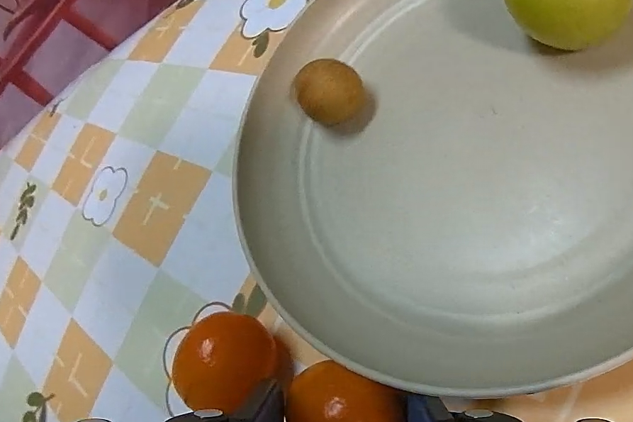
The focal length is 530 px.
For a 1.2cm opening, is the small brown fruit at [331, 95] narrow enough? No.
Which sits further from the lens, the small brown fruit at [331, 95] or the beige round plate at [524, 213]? small brown fruit
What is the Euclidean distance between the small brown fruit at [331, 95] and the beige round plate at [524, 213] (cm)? 8.6
